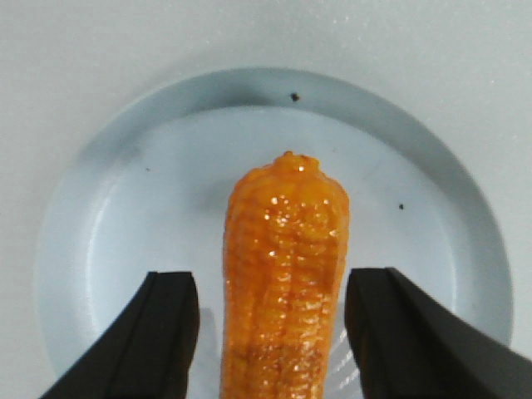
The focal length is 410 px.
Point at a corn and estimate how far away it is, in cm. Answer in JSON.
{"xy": [287, 222], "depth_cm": 12.0}
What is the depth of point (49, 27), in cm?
16.6
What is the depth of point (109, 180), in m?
0.17
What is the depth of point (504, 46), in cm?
14.9
